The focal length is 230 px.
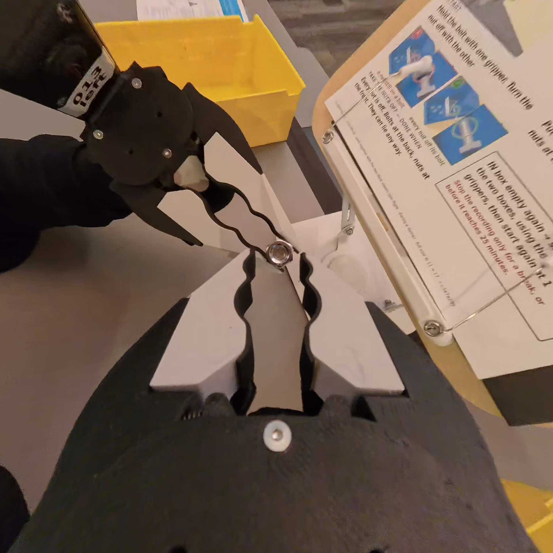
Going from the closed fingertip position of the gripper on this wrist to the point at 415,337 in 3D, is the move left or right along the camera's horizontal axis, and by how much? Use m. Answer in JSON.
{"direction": "right", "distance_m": 0.206}

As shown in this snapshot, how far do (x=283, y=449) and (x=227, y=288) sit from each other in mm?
64

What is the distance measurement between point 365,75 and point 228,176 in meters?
0.181

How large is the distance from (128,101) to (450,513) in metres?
0.223

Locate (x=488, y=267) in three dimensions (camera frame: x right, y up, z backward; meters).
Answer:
(0.148, 0.007, -0.162)

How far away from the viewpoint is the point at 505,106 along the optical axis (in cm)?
16.3

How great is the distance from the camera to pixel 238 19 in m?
0.420

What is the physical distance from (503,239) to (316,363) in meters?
0.176

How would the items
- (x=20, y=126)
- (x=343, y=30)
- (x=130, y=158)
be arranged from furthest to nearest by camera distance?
1. (x=343, y=30)
2. (x=20, y=126)
3. (x=130, y=158)

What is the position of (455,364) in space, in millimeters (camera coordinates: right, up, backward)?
(132, -65, -171)

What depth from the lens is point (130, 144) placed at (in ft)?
0.497

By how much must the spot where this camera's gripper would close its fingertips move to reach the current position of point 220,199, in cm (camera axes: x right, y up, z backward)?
(-5.4, 5.9, -6.8)

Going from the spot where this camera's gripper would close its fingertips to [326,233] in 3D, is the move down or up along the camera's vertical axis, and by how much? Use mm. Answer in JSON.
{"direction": "up", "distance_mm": 59}

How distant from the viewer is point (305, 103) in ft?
1.684

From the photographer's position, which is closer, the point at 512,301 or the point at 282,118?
the point at 512,301

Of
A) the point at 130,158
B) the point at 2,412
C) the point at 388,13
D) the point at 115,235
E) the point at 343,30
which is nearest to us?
the point at 130,158

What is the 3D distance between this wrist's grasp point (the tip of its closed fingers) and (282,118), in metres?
0.367

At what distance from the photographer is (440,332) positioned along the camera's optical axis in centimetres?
16.2

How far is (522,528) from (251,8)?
3.357 ft

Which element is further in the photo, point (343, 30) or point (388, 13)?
point (388, 13)

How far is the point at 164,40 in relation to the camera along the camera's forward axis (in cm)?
40.8

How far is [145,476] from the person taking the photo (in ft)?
0.143

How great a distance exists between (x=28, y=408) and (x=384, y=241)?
0.416 metres

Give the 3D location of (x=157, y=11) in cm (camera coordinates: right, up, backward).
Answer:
(-30.5, 68.1, -59.5)

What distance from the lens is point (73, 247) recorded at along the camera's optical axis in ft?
1.105

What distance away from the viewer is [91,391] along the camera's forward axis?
276 mm

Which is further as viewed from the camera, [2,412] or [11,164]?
[2,412]
